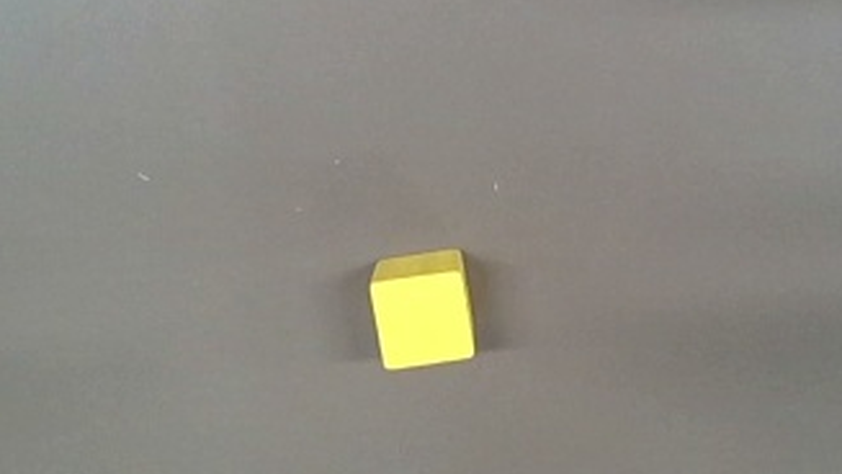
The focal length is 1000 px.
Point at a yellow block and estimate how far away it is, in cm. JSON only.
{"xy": [418, 292], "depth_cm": 52.7}
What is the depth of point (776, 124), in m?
0.56
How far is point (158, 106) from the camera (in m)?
0.56
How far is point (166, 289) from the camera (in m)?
0.58
